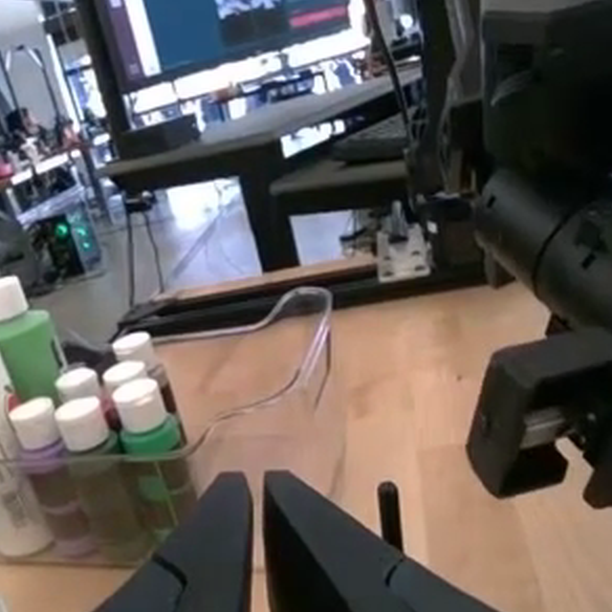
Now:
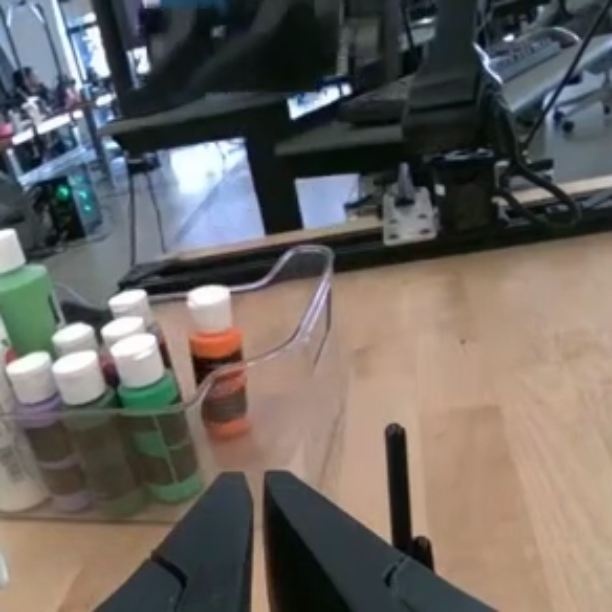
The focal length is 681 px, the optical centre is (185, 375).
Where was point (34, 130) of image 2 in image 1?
[33, 171]
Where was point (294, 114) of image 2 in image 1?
[287, 152]
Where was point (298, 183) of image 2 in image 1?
[293, 220]
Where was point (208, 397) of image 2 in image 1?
[210, 439]
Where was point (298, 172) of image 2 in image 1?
[293, 210]
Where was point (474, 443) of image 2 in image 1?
[474, 480]
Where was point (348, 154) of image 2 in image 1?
[342, 191]
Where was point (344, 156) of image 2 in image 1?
[338, 193]
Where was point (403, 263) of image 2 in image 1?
[399, 299]
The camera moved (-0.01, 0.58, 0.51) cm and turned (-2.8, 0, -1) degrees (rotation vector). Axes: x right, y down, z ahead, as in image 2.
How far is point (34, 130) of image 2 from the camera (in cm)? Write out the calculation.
In image 1: (33, 171)
Lens distortion: small
With the camera's turn undone = (33, 171) rotated by (2.8, 0, 1) degrees = (34, 131)
Shift in y = 131 - 130 = 1 px, too small to triangulate
Depth by eye ≈ 464.0 cm
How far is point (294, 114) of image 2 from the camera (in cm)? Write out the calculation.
In image 1: (287, 152)
Lens distortion: small
With the camera's turn undone = (287, 152) rotated by (2.8, 0, 1) degrees = (293, 116)
Shift in y = 116 - 114 = 2 px, too small to triangulate
Depth by eye ≈ 111.0 cm
